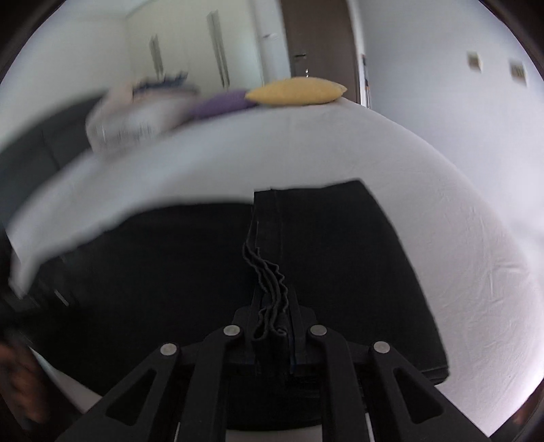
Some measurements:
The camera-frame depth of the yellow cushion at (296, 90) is 0.75 m.
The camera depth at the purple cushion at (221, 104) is 0.92 m.
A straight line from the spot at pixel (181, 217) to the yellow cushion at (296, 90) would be 0.83 m long.
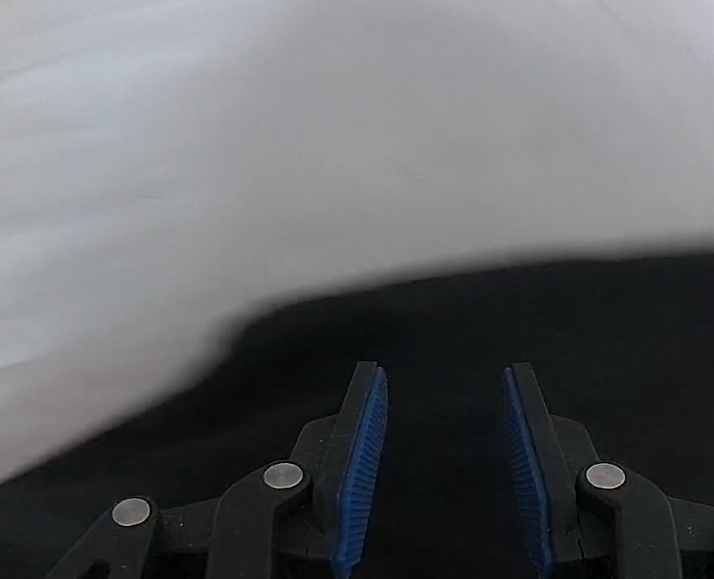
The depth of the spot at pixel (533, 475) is 0.08 m.
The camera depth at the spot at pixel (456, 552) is 0.15 m.
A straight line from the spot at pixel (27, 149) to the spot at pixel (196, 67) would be 0.13 m long.
